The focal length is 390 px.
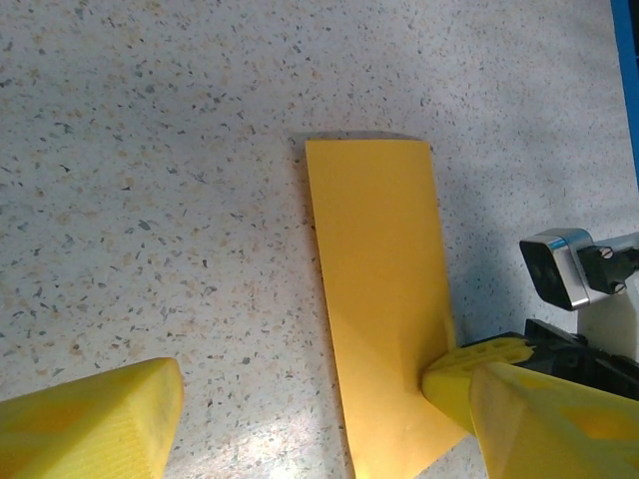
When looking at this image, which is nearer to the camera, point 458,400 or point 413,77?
point 458,400

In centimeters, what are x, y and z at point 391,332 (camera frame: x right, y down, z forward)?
(4.2, 5.4, 22.3)

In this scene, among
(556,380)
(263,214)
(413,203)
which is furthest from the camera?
(413,203)

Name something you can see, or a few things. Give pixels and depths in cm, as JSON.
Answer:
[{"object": "narrow orange-yellow strip", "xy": [379, 279], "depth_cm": 22.1}]

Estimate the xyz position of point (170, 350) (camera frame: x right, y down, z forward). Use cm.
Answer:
(-6.1, 4.6, 15.9)

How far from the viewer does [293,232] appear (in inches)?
7.75

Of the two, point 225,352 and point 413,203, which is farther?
point 413,203

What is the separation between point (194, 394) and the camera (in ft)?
0.53

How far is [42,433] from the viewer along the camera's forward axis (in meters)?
0.06

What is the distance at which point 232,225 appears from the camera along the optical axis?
17.9 centimetres

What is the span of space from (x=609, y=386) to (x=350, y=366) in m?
0.13

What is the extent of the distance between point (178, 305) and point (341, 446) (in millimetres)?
114

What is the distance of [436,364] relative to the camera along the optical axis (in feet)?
0.78

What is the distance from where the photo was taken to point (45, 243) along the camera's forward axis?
0.454 ft

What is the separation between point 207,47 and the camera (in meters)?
0.18

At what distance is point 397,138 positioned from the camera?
24.6 centimetres

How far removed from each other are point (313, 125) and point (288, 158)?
26 millimetres

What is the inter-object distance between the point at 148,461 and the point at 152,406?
0.42 inches
